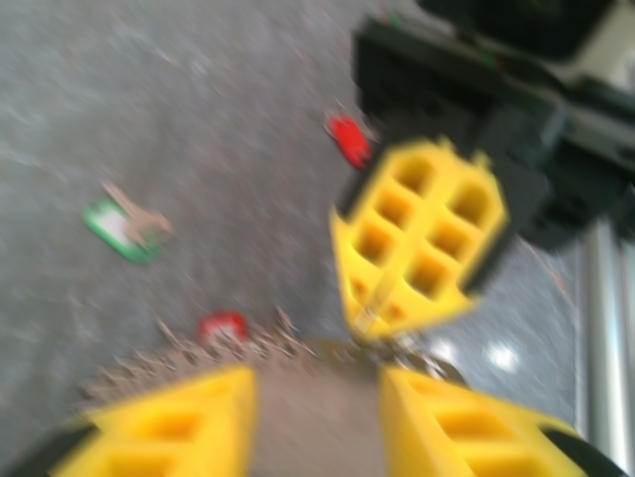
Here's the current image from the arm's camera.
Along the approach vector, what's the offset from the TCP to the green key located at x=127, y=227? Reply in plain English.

Roughly 0.139 metres ahead of the tips.

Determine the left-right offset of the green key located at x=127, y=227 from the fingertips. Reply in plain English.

Estimate: 0.113 metres left.

